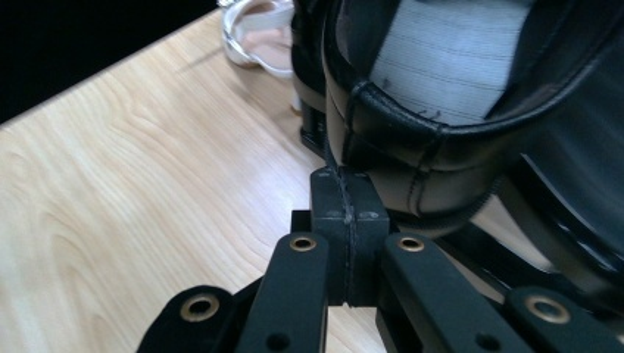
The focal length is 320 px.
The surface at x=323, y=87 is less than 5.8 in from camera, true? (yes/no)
No
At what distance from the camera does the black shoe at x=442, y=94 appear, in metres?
0.131
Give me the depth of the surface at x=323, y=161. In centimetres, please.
29.8
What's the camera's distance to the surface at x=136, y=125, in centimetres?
33.7
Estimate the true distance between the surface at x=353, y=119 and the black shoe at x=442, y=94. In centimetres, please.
6.0
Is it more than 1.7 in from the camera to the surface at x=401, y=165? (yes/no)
Yes
